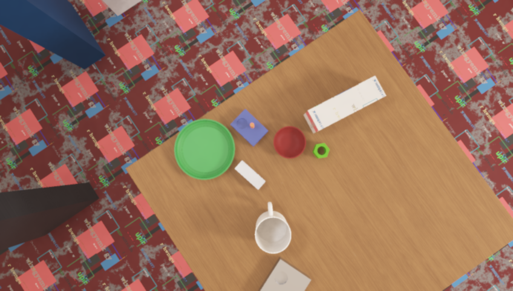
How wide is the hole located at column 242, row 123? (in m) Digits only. 0.03
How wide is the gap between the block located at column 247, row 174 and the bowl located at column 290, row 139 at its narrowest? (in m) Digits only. 0.08
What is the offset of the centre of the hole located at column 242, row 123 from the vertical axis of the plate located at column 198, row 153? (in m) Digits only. 0.12
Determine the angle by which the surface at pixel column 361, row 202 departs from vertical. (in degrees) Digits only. 90
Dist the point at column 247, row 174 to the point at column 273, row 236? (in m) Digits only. 0.19
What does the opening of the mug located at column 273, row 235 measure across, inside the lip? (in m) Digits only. 0.08
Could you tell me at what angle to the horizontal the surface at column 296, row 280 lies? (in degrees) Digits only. 0
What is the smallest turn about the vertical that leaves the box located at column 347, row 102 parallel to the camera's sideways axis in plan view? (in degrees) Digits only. 27
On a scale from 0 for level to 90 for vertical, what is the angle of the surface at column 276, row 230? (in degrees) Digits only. 0
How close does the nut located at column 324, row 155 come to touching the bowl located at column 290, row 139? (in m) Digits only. 0.03
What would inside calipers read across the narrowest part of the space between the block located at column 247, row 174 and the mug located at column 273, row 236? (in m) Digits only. 0.04
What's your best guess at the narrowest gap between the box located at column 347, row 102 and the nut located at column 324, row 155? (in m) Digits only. 0.03
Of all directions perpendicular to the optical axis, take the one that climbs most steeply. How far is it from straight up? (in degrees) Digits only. 87
